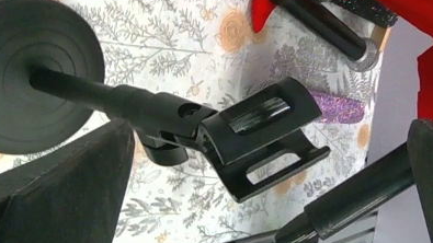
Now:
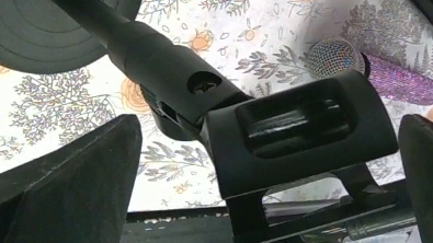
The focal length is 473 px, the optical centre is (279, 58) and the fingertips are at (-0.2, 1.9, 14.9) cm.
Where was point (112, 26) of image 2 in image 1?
[101, 93]
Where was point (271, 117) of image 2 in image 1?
[243, 116]
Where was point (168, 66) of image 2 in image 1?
[158, 107]
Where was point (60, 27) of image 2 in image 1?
[44, 110]
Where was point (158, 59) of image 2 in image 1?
[149, 105]
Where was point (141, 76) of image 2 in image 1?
[138, 120]
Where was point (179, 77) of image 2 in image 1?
[170, 111]
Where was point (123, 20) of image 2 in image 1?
[109, 87]
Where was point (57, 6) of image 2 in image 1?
[41, 91]
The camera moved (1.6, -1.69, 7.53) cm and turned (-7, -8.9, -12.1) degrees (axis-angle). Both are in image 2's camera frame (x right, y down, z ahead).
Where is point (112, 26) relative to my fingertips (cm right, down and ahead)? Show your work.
Same point in image 1: (101, 93)
Lens distortion: small
Without the rotation = (101, 93) rotated by (7, 8.9, 12.1) degrees = (183, 6)
Parallax in x = 183 − 112 = 71 px
Pixels from centre = 183 − 279 = -96 px
Depth = (focal length × move right − pixels from centre × move ahead) / parallax = (473 × 1.6 − (-96) × 7.53) / 71 = (756.8 − (-722.88)) / 71 = 1479.68 / 71 = 20.8 cm
Right of the camera = (x − centre x) × depth / focal length = (112 − 279) × 20.8 / 473 = -7.3 cm
Down from the camera = (y − centre y) × depth / focal length = (26 − 58) × 20.8 / 473 = -1.4 cm
Offset = (right, down, depth) − fingertips = (-7.3, -1.4, 20.8) − (-0.2, 1.9, 14.9) = (-7.1, -3.3, 5.9) cm
Would closing now pinch that exact spot? no
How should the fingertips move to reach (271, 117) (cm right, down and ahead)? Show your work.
Same point in image 1: (243, 116)
Lens distortion: small
Without the rotation = (243, 116) rotated by (7, 8.9, 12.1) degrees = (311, 57)
Parallax in y = 57 − 117 = -60 px
Pixels from centre = 57 − 58 = -1 px
Depth = (focal length × move down − pixels from centre × move ahead) / parallax = (473 × (-1.69) − (-1) × 7.53) / (-60) = (-799.37 − (-7.53)) / (-60) = -791.84 / (-60) = 13.2 cm
Right of the camera = (x − centre x) × depth / focal length = (271 − 279) × 13.2 / 473 = -0.2 cm
Down from the camera = (y − centre y) × depth / focal length = (117 − 58) × 13.2 / 473 = 1.6 cm
Offset = (right, down, depth) − fingertips = (-0.2, 1.6, 13.2) − (-0.2, 1.9, 14.9) = (0.0, -0.3, -1.7) cm
Would closing now pinch that exact spot? maybe
